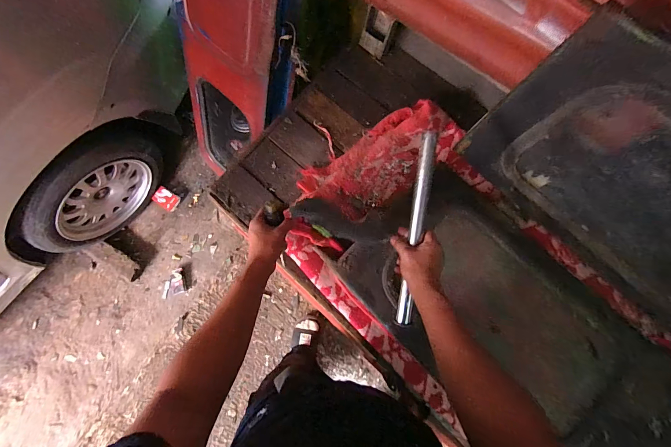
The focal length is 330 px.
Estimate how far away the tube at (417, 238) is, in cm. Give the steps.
Opposite edges: (430, 130), (402, 325)
Actual span: about 33.6 cm
Apparent span = sqrt((430 - 402)^2 + (325 - 130)^2) = 197 px
Distance = focal length * actual span / apparent span = 330 * 33.6 / 197 = 56.3 cm
